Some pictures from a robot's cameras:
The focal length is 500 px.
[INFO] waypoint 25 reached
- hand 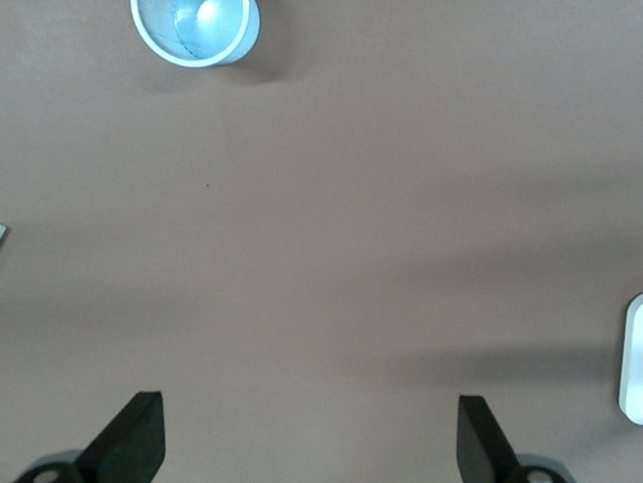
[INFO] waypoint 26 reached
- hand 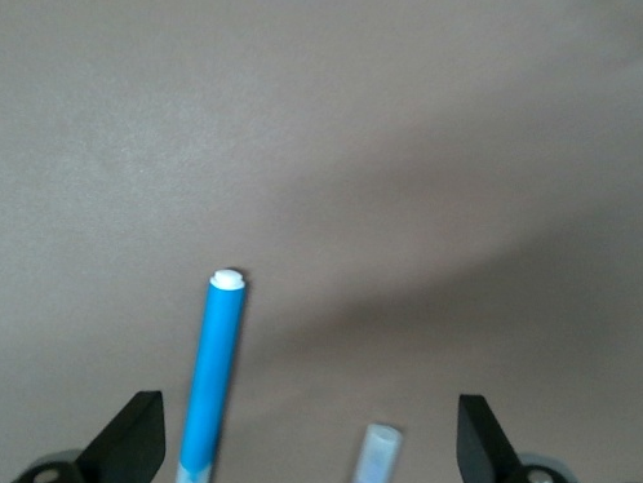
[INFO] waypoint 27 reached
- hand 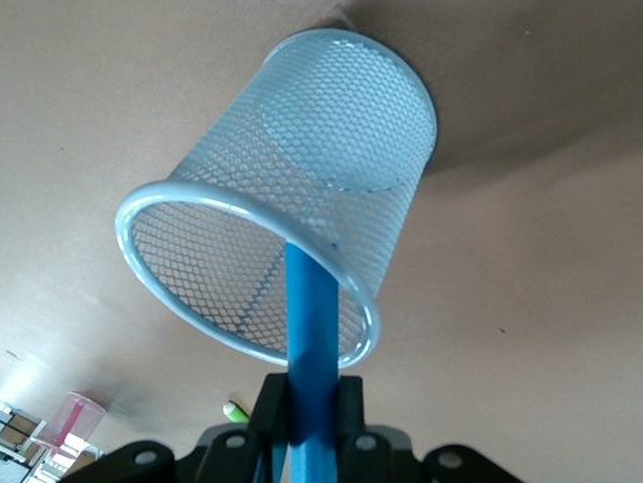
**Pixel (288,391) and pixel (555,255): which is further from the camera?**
pixel (555,255)

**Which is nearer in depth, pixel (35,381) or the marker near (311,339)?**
marker near (311,339)

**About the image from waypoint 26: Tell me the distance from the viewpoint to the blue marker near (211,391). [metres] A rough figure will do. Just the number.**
0.24

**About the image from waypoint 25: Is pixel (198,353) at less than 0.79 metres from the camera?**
yes

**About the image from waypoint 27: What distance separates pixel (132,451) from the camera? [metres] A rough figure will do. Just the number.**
0.12

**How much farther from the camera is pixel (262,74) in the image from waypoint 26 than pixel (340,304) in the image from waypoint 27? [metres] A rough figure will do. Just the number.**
0.06

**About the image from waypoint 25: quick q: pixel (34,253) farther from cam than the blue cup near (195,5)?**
yes

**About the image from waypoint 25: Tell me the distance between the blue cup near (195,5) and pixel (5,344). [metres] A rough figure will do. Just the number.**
0.43

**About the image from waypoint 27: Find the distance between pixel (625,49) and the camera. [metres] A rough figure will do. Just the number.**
0.15

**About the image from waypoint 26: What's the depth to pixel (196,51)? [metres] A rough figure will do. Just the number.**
0.22

